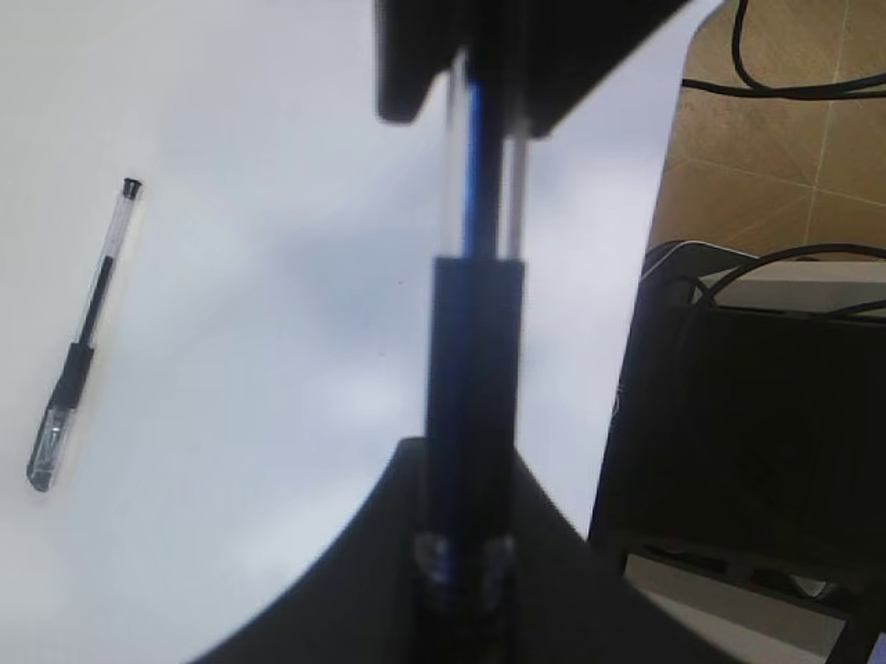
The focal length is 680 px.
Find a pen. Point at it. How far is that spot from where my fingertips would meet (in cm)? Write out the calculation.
Where the fingertips would meet: pixel (456, 488), depth ≈ 12.0 cm
Pen: pixel (62, 404), depth ≈ 31.5 cm
Forward = object depth - fingertip depth = 31.5 - 12.0 = 19.5 cm
Right of the fingertips ≈ -17.7 cm
Down from the fingertips ≈ 1.2 cm
Total distance = √(forward² + right² + down²) = √(19.5² + (-17.7)² + 1.2²) = 26.4 cm
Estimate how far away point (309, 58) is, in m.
0.345
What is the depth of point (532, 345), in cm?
32.1
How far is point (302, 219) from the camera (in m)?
0.333
